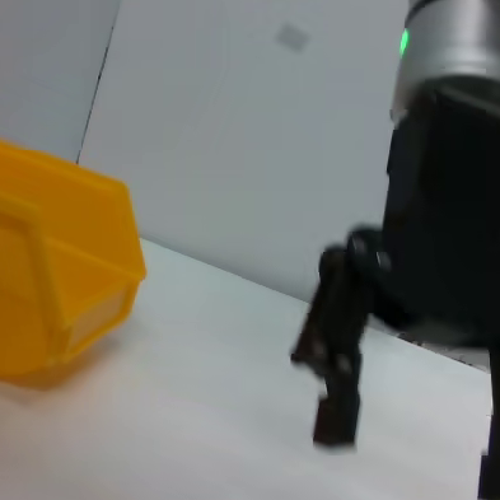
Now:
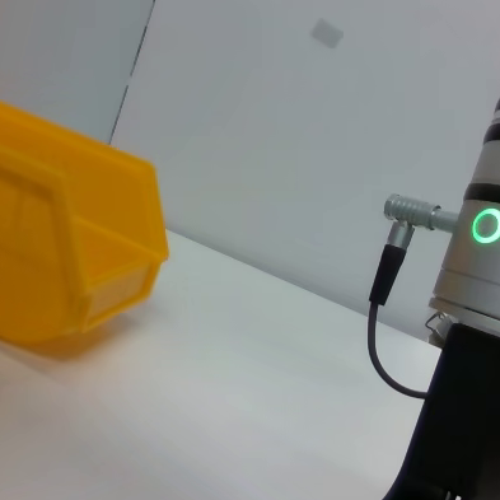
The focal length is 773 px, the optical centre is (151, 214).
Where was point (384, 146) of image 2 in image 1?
[354, 148]
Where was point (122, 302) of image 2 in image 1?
[102, 326]
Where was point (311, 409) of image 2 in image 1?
[295, 421]
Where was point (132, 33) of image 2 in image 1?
[98, 44]
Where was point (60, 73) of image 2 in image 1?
[26, 89]
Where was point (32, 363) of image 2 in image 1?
[13, 396]
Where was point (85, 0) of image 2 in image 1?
[48, 15]
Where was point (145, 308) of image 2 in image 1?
[125, 327]
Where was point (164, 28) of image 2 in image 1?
[129, 38]
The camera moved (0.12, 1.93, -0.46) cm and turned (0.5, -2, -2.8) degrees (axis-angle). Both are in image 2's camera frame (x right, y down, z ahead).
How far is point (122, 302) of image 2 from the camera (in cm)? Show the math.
In image 1: (102, 326)
Lens distortion: small
Without the rotation = (102, 326) rotated by (-0.5, 2, 2.8) degrees = (123, 331)
Shift in y = 331 - 302 = 29 px
Pixels from centre = 331 - 214 = 117 px
Depth = (focal length * move down - pixels from centre * move ahead) / shift = (773 * 1.93 - 117 * (-0.46)) / 29 = (1491.89 - (-53.82)) / 29 = 1545.71 / 29 = 53.3 cm
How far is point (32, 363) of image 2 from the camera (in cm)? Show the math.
In image 1: (13, 396)
Lens distortion: small
Without the rotation = (13, 396) rotated by (-0.5, 2, 2.8) degrees = (32, 396)
Shift in y = 396 - 363 = 33 px
Pixels from centre = 396 - 214 = 182 px
Depth = (focal length * move down - pixels from centre * move ahead) / shift = (773 * 1.93 - 182 * (-0.46)) / 33 = (1491.89 - (-83.72)) / 33 = 1575.61 / 33 = 47.7 cm
